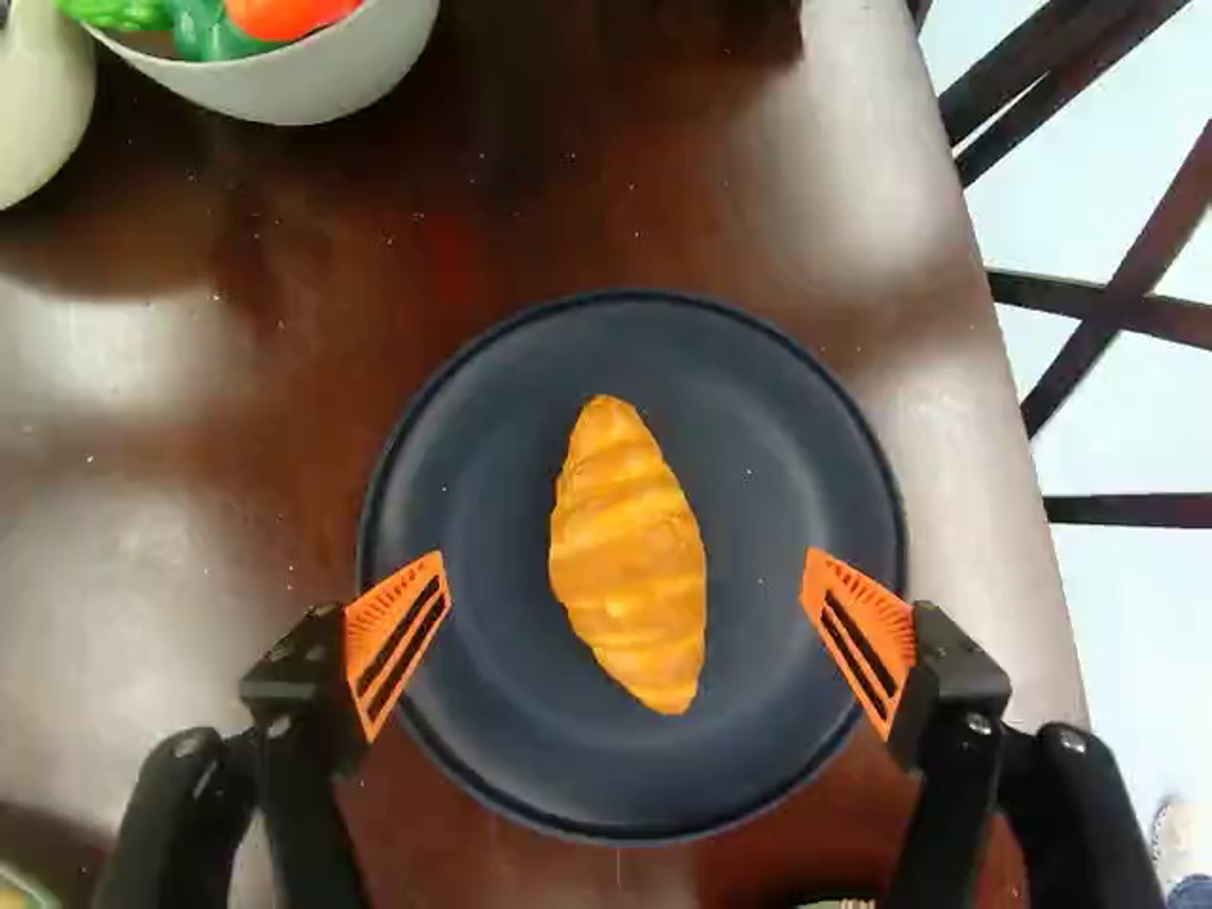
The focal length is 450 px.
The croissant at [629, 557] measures 6.7 centimeters across.
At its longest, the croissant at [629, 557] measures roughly 12.5 centimeters.
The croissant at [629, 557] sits 18.0 centimeters from the camera.
